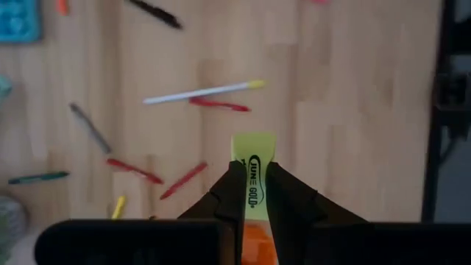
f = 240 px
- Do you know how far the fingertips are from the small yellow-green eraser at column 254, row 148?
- 0.016 m
